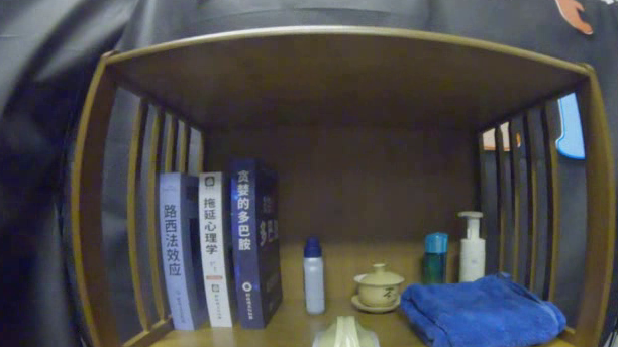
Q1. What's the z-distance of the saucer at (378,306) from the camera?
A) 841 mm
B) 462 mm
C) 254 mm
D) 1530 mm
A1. B) 462 mm

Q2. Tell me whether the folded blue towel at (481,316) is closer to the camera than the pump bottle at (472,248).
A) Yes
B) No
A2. A) Yes

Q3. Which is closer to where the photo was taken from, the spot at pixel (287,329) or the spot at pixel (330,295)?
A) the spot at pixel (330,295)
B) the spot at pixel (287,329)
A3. B) the spot at pixel (287,329)

